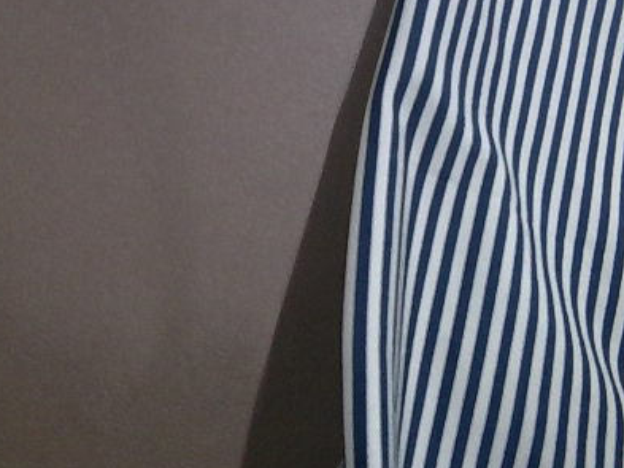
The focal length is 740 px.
For this image, determine the depth of the surface at (248, 218). Use millimetres. -> 184
From this vantage point, how far off is the surface at (439, 157) in millimetres? -> 200
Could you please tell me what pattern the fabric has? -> Blue and white stripes
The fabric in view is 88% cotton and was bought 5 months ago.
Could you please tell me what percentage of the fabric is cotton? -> The fabric is 88% cotton.
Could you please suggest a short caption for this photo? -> Striped fabric against a plain brown surface
Let me know the depth of the striped cloth at (621, 264). Use millimetres. -> 214
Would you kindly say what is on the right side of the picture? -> It is a piece of striped cloth with some folds in it.
From the viewpoint of this shot, is the surface at (135, 65) under 280 mm away? (Y/N) -> Y
